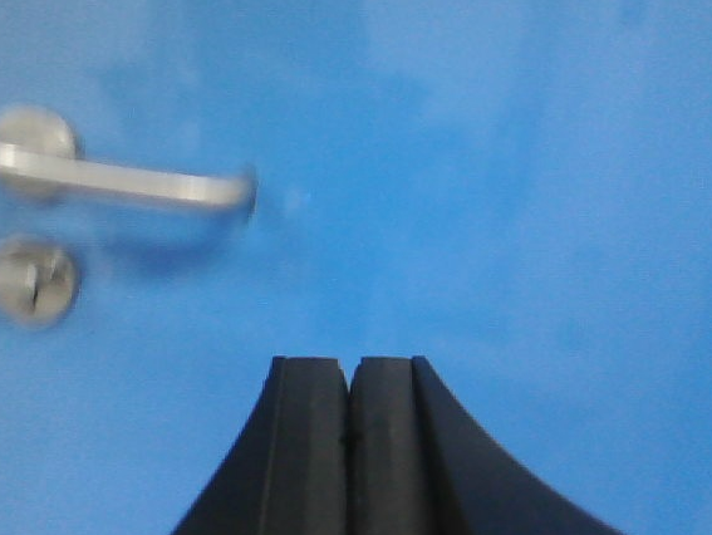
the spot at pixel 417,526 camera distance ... 80 millimeters.
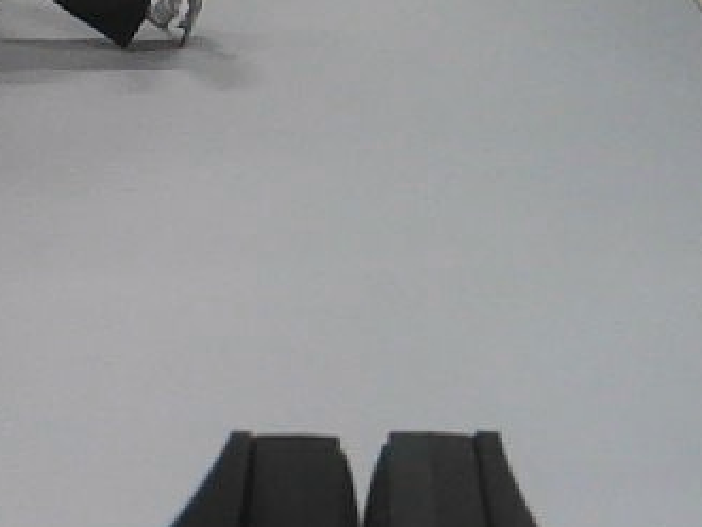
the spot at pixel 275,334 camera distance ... 1524 millimeters.
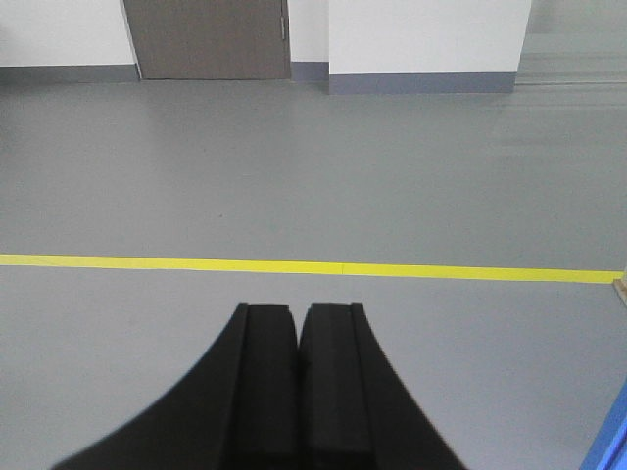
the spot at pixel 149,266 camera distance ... 1508 millimeters.
